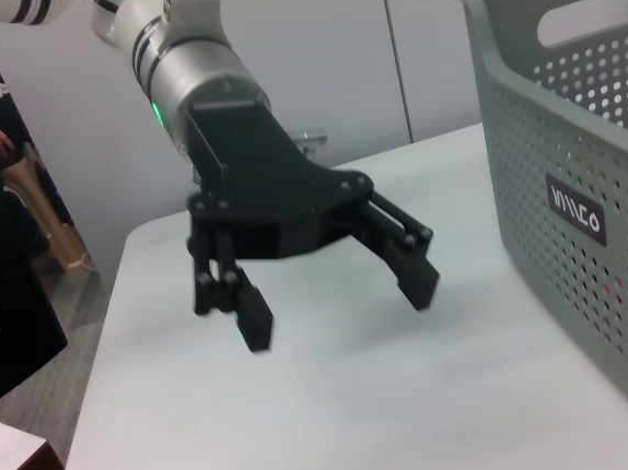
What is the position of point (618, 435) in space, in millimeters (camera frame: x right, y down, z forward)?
(151, 100, 328)

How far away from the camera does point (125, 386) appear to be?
471 millimetres

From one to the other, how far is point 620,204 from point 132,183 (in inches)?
22.39

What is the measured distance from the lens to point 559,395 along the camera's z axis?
36.0cm

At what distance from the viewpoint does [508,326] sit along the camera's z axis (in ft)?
1.378

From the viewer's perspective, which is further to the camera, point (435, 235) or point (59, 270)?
point (59, 270)

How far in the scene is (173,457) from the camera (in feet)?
1.298

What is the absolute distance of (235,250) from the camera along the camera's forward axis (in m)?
0.322

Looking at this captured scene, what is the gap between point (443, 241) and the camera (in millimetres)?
528

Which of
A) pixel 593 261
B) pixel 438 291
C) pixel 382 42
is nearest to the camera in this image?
pixel 593 261

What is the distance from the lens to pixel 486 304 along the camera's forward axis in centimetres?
44.5

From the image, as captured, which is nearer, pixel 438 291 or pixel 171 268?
pixel 438 291

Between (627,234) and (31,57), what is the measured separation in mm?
593

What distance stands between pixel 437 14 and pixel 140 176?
1.193ft

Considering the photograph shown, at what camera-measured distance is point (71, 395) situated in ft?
5.166

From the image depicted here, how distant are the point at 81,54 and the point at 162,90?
331 mm

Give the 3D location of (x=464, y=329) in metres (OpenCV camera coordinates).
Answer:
(0.097, 0.061, 0.428)

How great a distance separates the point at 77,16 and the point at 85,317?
4.456 feet

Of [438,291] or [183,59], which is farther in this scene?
[438,291]

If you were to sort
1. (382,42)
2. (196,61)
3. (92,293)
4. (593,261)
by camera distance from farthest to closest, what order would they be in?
(92,293) → (382,42) → (196,61) → (593,261)

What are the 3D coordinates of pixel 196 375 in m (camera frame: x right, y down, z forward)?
(-0.081, 0.097, 0.460)

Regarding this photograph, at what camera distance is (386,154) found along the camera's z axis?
2.345 ft

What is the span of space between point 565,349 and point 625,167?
15.3 centimetres
